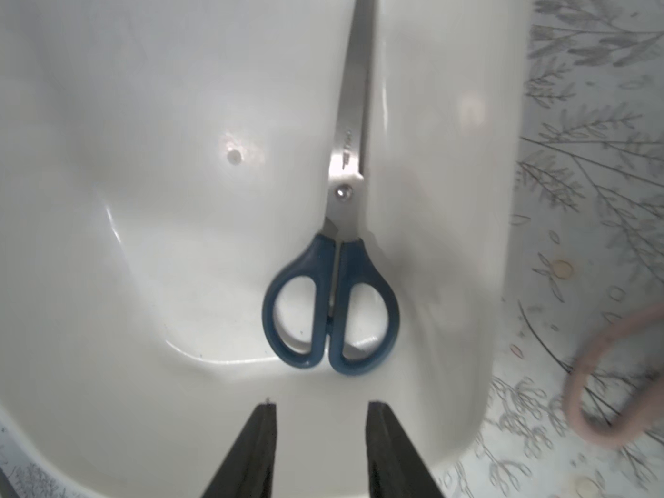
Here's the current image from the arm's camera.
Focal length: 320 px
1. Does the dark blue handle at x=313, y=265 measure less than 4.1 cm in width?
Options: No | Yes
Yes
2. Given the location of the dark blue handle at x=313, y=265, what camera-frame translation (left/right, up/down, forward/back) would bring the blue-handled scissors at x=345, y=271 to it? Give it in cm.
Left by 1.5 cm / up by 0.3 cm / back by 0.2 cm.
